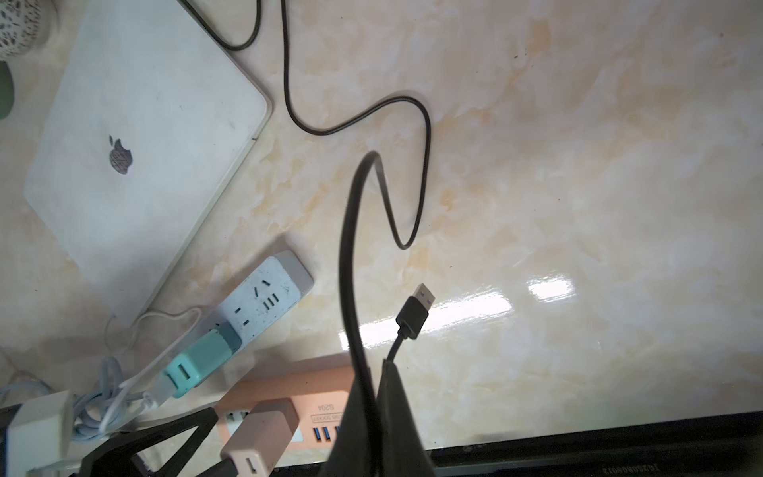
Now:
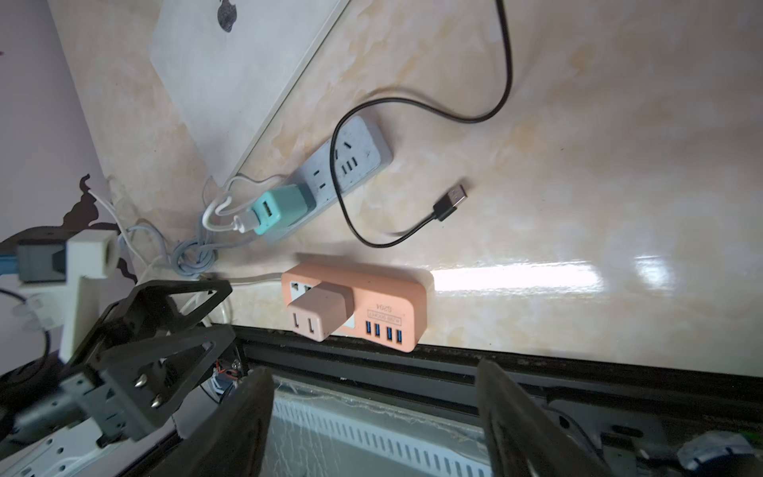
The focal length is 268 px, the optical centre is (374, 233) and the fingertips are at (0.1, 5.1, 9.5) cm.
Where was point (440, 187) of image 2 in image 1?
[362, 305]
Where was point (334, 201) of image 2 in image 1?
[261, 335]
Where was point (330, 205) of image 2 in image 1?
[257, 338]
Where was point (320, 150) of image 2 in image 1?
[239, 289]
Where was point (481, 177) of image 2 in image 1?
[393, 294]
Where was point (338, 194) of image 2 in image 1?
[264, 329]
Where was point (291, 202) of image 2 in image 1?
[211, 355]
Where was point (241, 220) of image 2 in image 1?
[153, 395]
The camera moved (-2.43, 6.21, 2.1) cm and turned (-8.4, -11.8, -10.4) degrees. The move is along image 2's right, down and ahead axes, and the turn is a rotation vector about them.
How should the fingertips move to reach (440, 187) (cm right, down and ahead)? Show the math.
Same point in image 1: (362, 305)
Lens distortion: small, but non-square pixels can throw off triangulation
Depth by eye ~ 22.6 cm
Right of the camera ~ 5.6 cm
Down from the camera ~ -3.6 cm
Offset = (right, down, depth) - fingertips = (5.6, -3.6, 22.6) - (0.1, 5.1, 9.5) = (5.5, -8.7, 13.1) cm
Between the fingers? no
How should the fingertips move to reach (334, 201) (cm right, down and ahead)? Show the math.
Same point in image 1: (261, 335)
Lens distortion: small, but non-square pixels can throw off triangulation
Depth by eye ~ 25.9 cm
Right of the camera ~ -3.8 cm
Down from the camera ~ -2.8 cm
Offset = (right, down, depth) - fingertips = (-3.8, -2.8, 25.9) - (0.1, 5.1, 9.5) = (-3.9, -7.9, 16.4) cm
Between the fingers? no
